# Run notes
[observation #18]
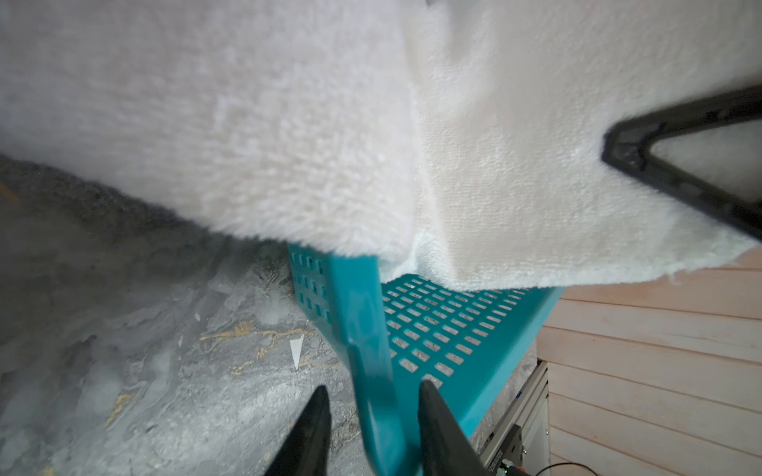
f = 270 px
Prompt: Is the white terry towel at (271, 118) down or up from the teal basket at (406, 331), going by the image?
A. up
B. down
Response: A. up

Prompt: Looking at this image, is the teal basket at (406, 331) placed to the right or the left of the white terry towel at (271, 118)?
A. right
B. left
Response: A. right

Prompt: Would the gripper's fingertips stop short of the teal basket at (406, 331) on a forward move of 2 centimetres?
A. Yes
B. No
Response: A. Yes

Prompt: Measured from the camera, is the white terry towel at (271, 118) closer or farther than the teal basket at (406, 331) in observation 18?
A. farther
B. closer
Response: B. closer

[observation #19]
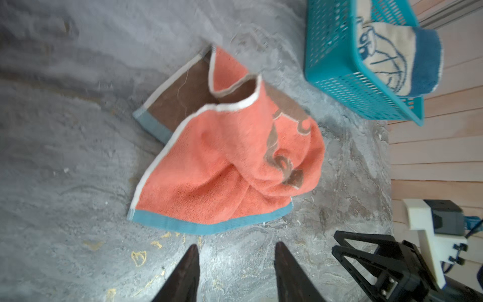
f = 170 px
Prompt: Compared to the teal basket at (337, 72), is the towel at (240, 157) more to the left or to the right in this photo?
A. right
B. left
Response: B. left

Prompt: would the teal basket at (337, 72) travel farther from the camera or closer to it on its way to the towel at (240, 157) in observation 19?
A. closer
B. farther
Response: A. closer

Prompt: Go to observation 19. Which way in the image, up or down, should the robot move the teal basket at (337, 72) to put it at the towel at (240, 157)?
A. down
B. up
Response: A. down

